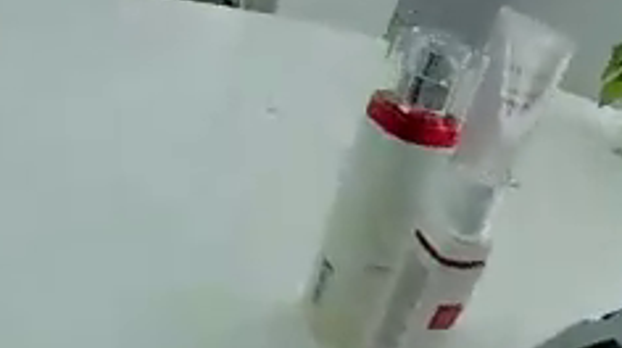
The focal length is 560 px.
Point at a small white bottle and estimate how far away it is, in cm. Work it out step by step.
Pixel: (446, 259)
Opposite edges: (399, 268), (466, 297)
Size in pixels = √((466 − 399)² + (297 − 268)²) = 73 px
Actual size ≈ 3.3 cm
Depth = focal length × actual size ÷ size in pixels = 560 × 3.3 ÷ 73 = 25.3 cm
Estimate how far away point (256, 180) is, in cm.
41.4
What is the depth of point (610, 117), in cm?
141.4
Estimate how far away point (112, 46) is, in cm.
58.5
